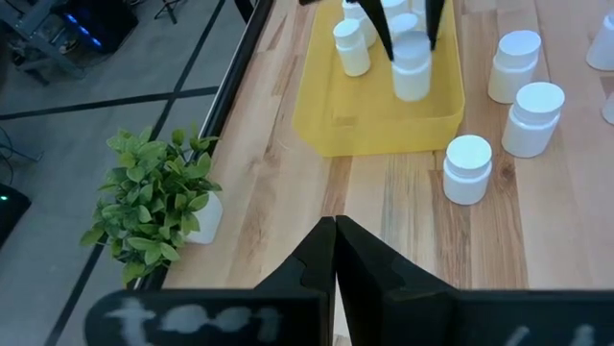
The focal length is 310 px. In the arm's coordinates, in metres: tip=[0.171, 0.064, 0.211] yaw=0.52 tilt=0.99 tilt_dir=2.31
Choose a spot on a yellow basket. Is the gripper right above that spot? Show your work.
Yellow basket: at (374, 129)
Spot straight below the gripper: (401, 328)
Gap right in the picture ≈ 0.009 m (measured in the arm's xy plane; from this camera angle, the point appears left of the landing spot)
Gap up in the picture ≈ 0.189 m
Picture right, in the arm's axes = (cos(yaw), sin(yaw)) = (cos(0.52), sin(0.52)) = (0.868, 0.497)
Picture up, in the arm's axes = (-sin(yaw), cos(yaw)) = (-0.497, 0.868)
Move = gap right × picture right + gap up × picture up = 0.009 × (0.868, 0.497) + 0.189 × (-0.497, 0.868) = (-0.086, 0.169) m
New position = tip + move = (0.171, 0.064) + (-0.086, 0.169) = (0.085, 0.233) m
Length of the move = √((-0.086)² + 0.169²) = 0.190 m
Lined up (within 0.02 m)? 0.190 ≥ 0.02, so no
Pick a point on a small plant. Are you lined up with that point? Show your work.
Small plant: at (158, 186)
Spot straight below the gripper: (401, 328)
Gap right in the picture ≈ -0.212 m
Gap up in the picture ≈ 0.127 m
Picture right, in the arm's axes = (cos(yaw), sin(yaw)) = (cos(0.52), sin(0.52)) = (0.868, 0.497)
Picture up, in the arm's axes = (-sin(yaw), cos(yaw)) = (-0.497, 0.868)
Move = gap right × picture right + gap up × picture up = -0.212 × (0.868, 0.497) + 0.127 × (-0.497, 0.868) = (-0.247, 0.005) m
New position = tip + move = (0.171, 0.064) + (-0.247, 0.005) = (-0.076, 0.069) m
Length of the move = √((-0.247)² + 0.005²) = 0.247 m
Lined up (within 0.02 m)? 0.247 ≥ 0.02, so no
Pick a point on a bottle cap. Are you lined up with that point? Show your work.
Bottle cap: at (521, 42)
Spot straight below the gripper: (401, 328)
Gap right in the picture ≈ 0.165 m
Gap up in the picture ≈ 0.235 m
Picture right, in the arm's axes = (cos(yaw), sin(yaw)) = (cos(0.52), sin(0.52)) = (0.868, 0.497)
Picture up, in the arm's axes = (-sin(yaw), cos(yaw)) = (-0.497, 0.868)
Move = gap right × picture right + gap up × picture up = 0.165 × (0.868, 0.497) + 0.235 × (-0.497, 0.868) = (0.026, 0.286) m
New position = tip + move = (0.171, 0.064) + (0.026, 0.286) = (0.197, 0.350) m
Length of the move = √(0.026² + 0.286²) = 0.287 m
Lined up (within 0.02 m)? 0.287 ≥ 0.02, so no
